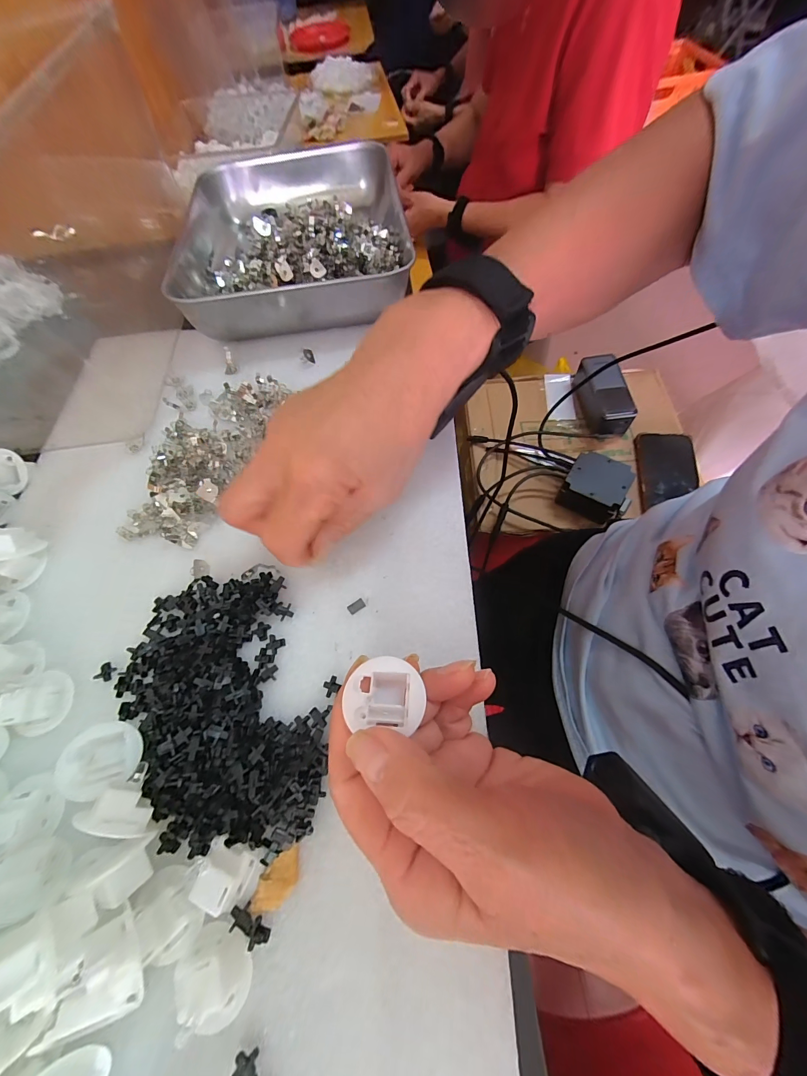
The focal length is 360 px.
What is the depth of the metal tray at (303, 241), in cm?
33.9
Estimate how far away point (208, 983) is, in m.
0.139
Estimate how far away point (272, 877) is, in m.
0.162
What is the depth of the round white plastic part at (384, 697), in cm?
14.7
